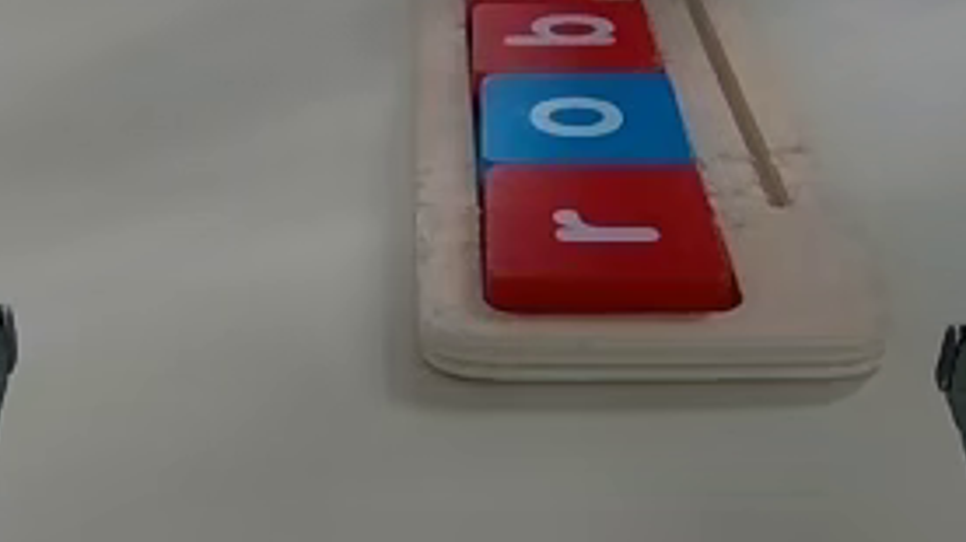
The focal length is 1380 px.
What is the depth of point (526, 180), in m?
0.207
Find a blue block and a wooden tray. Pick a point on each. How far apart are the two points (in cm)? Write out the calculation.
Blue block: at (603, 113), depth ≈ 22.5 cm
Wooden tray: at (806, 323), depth ≈ 18.5 cm
Offset across the image ≈ 3.9 cm
Depth offset = 22.5 - 18.5 = 4.0 cm
Straight-line distance = sqrt(offset across the image^2 + depth offset^2) = sqrt(3.9^2 + 4.0^2) = 5.6 cm
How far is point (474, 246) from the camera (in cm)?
20.2
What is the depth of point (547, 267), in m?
0.188
